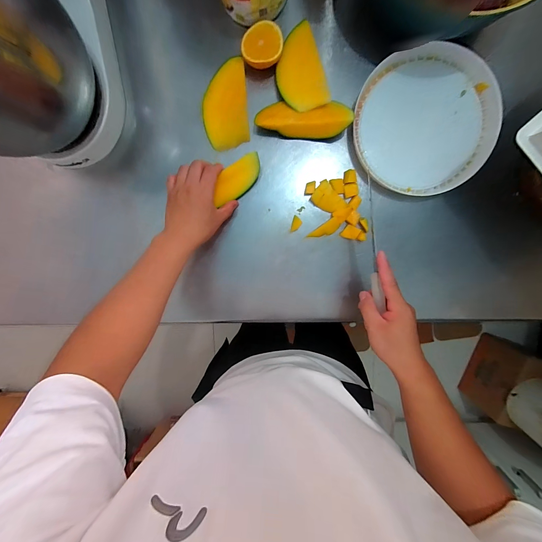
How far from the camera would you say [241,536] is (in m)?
0.174

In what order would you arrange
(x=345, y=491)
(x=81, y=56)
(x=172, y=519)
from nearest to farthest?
(x=172, y=519)
(x=345, y=491)
(x=81, y=56)

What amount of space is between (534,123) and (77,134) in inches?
23.09

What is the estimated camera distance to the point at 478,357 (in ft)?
4.026

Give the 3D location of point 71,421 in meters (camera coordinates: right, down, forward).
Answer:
(-0.165, 0.124, 0.215)

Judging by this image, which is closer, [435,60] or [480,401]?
[435,60]

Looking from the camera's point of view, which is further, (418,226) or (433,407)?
(418,226)

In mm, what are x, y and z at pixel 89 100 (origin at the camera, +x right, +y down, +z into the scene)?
(-275, -258, 394)

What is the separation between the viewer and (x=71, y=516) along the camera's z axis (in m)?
0.161

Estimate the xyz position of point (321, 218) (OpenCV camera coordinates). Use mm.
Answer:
(82, -86, 426)

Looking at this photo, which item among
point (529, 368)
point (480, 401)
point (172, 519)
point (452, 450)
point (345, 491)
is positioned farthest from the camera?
point (480, 401)

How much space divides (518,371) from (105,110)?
1584 mm

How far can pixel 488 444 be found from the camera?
1.125 meters

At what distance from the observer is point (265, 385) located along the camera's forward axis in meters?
0.350

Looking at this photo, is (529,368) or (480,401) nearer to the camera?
(529,368)

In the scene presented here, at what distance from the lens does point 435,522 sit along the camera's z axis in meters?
0.216

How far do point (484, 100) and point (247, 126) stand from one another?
0.351m

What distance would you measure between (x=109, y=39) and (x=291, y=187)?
1.152 ft

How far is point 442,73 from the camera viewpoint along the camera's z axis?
15.10 inches

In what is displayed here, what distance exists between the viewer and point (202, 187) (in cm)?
36.2

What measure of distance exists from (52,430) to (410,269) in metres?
0.496

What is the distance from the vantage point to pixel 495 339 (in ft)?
3.868

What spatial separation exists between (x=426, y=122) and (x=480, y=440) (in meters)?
1.403
